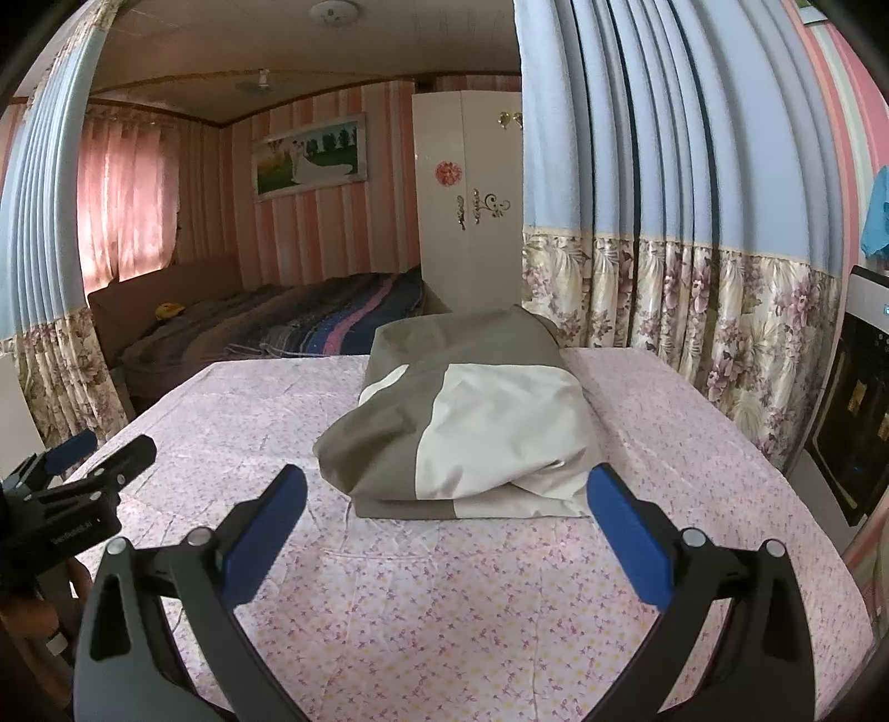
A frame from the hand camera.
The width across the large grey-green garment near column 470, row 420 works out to 240 mm.
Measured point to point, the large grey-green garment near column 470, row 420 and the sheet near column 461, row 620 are 166 mm apart.
